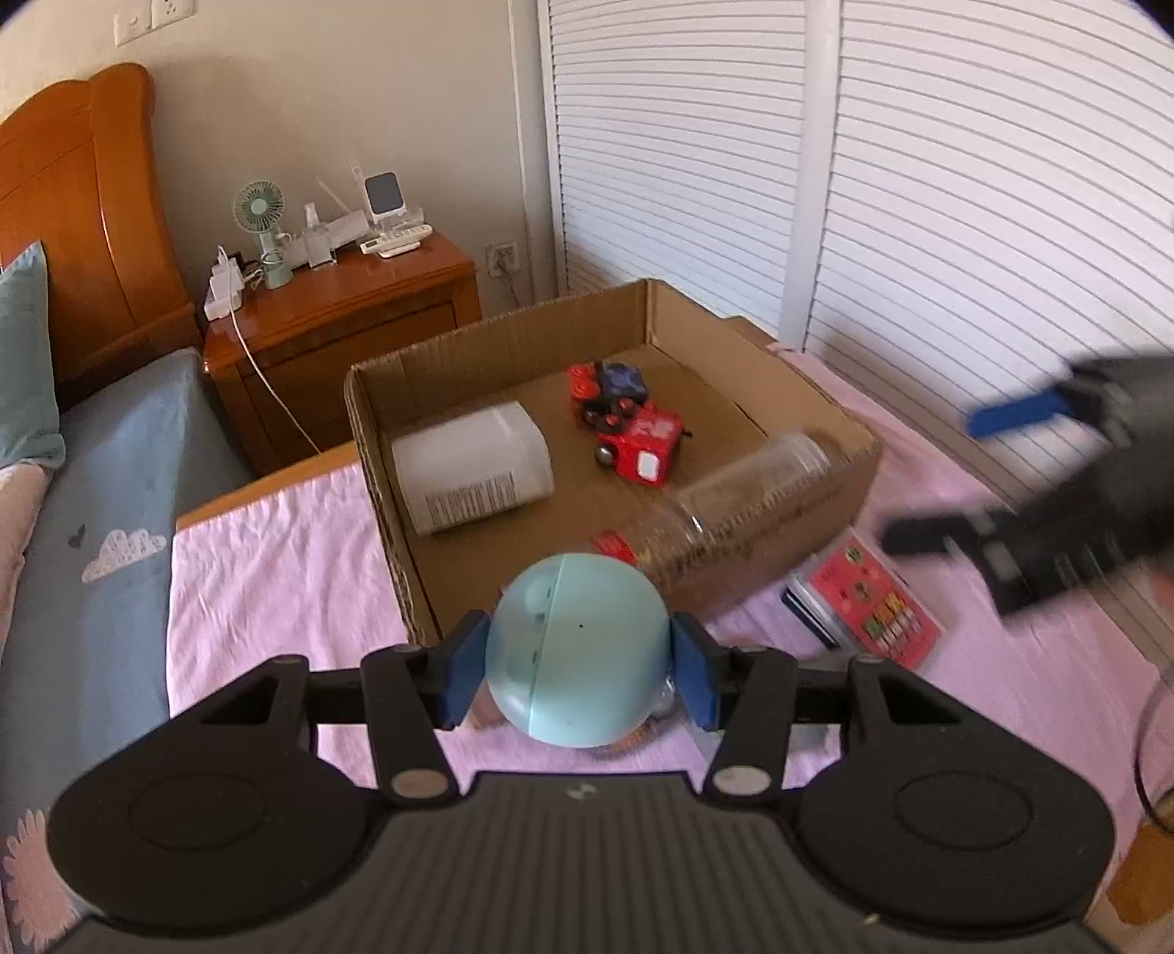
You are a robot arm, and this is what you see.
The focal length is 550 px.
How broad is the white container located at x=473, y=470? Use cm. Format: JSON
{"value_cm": 8.2}

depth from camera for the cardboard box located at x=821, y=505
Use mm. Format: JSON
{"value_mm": 255}

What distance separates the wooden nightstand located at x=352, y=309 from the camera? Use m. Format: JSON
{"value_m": 0.762}

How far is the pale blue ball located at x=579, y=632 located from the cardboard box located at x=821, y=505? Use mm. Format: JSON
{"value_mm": 172}

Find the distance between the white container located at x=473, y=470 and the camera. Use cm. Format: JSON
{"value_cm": 28.8}

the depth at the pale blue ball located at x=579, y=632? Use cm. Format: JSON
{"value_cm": 13.6}

